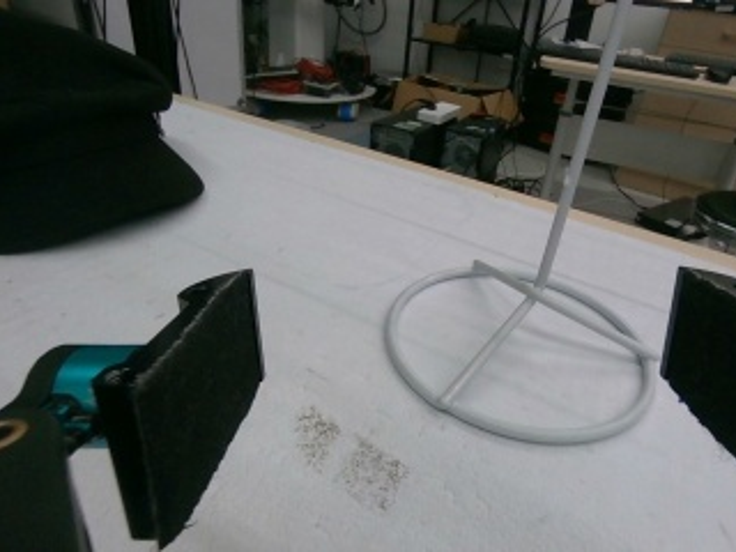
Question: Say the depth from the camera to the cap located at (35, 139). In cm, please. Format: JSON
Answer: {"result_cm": 31.2}

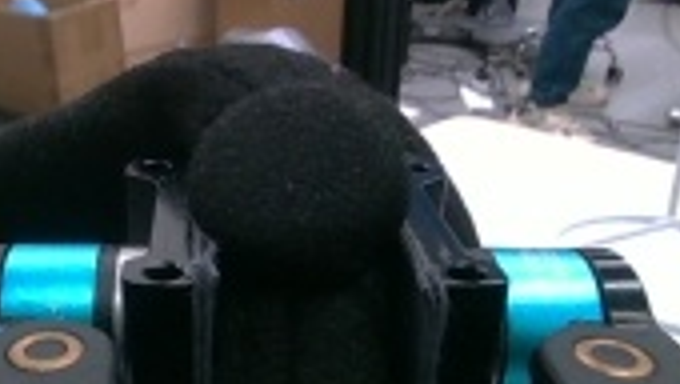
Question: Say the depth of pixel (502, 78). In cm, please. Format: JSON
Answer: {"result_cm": 337.7}

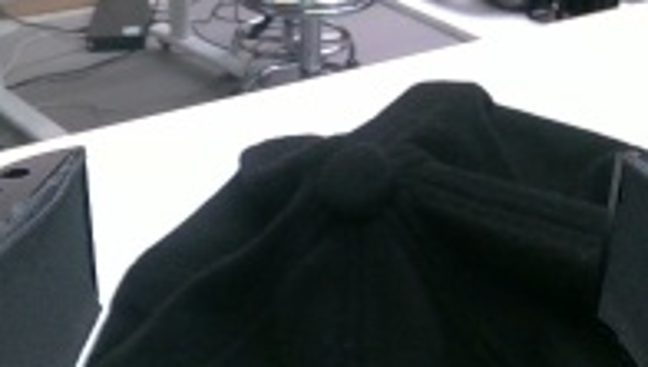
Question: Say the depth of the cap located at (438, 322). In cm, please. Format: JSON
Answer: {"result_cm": 17.3}

